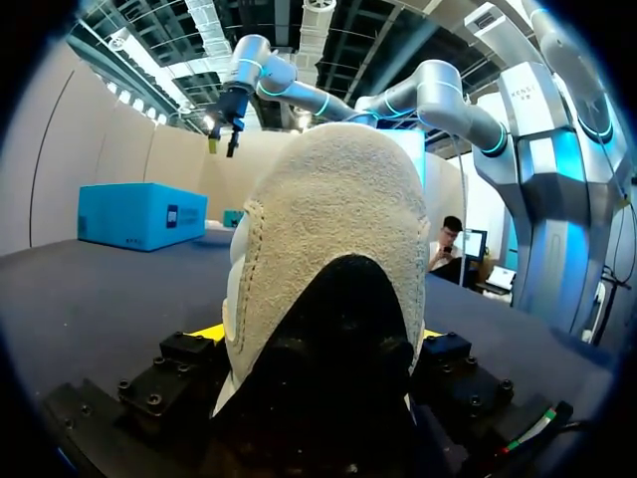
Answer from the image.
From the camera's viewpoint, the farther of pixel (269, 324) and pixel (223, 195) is pixel (223, 195).
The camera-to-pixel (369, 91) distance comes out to 3.8 meters.
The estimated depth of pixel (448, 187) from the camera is 2.3 meters.
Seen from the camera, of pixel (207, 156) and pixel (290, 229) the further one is pixel (207, 156).
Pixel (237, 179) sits 2.4 meters from the camera.
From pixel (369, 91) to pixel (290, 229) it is 5.3 meters.
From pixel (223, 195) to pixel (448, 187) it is 2.9 meters.
